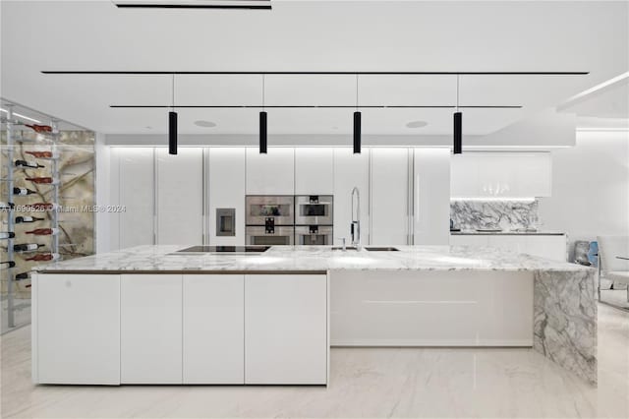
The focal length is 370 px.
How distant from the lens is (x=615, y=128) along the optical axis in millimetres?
5895

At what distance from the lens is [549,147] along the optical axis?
17.5 ft

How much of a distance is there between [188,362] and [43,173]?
3208 mm

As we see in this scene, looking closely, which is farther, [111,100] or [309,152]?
[309,152]

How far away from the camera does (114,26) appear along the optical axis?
2.23 m

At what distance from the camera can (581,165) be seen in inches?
239

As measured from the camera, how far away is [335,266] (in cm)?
244

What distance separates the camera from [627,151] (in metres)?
6.08

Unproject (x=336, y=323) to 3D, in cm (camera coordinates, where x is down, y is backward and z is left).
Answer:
(96, -312, -19)

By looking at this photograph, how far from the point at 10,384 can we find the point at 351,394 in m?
2.33

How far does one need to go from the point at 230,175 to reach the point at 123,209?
166 centimetres

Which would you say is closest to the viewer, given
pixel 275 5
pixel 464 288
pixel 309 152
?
pixel 275 5

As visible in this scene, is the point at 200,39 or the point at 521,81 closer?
the point at 200,39

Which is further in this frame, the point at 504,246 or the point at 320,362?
the point at 504,246

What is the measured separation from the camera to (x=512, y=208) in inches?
239

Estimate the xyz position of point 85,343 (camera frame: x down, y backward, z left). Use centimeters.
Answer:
(89, -243, 151)

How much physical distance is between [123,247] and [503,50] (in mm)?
5337

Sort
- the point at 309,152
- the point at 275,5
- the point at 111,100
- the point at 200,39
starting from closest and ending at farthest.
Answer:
the point at 275,5, the point at 200,39, the point at 111,100, the point at 309,152

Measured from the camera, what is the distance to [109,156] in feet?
17.6

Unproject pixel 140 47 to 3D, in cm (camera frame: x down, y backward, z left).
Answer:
(-111, -253, 120)

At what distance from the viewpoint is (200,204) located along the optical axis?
5402mm

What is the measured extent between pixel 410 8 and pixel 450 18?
11.3 inches

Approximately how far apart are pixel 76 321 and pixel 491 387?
2.80 m
